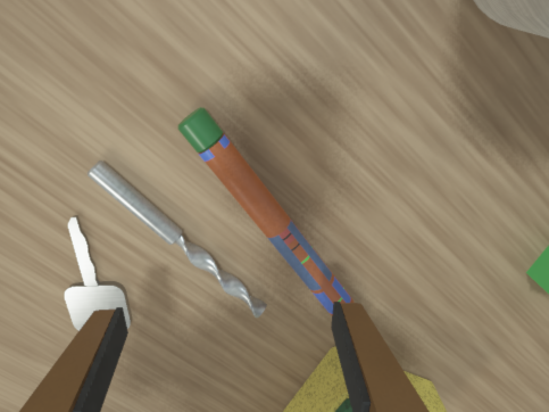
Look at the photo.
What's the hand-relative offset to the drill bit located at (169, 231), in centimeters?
left 2.5, up 0.5, forward 4.2
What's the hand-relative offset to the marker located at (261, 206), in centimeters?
right 1.1, up 1.8, forward 3.8
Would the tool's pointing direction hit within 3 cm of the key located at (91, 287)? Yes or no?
No
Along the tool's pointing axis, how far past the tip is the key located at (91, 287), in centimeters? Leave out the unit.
4.5
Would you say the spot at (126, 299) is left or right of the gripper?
left
